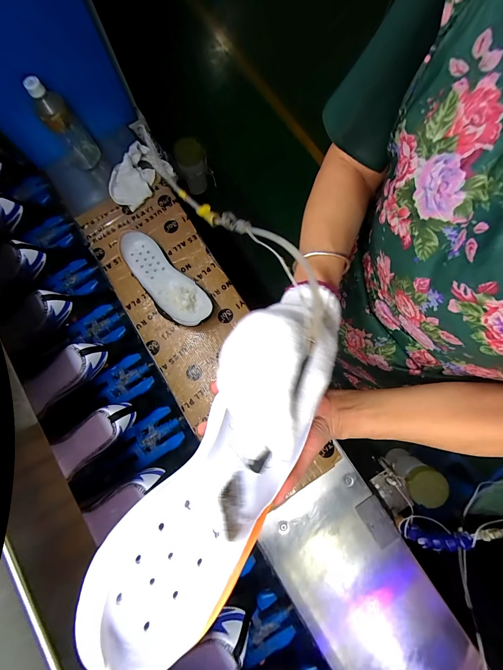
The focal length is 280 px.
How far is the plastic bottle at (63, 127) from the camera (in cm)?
58.2
